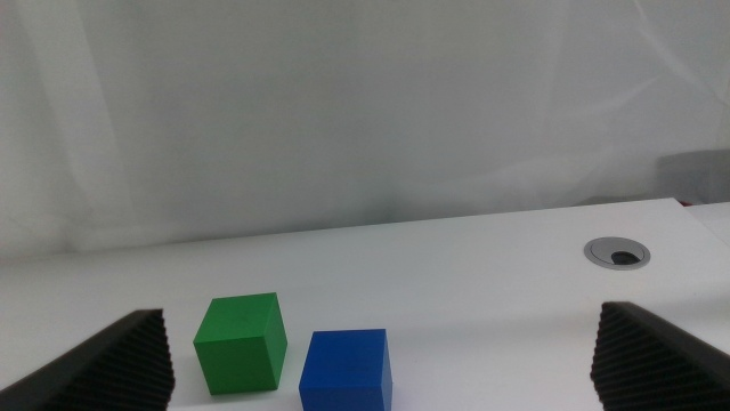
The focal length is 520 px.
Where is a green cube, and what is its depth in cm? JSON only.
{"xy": [240, 341], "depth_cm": 35.6}
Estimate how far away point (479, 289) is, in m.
0.46
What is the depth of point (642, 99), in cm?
56.4
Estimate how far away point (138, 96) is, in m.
0.53
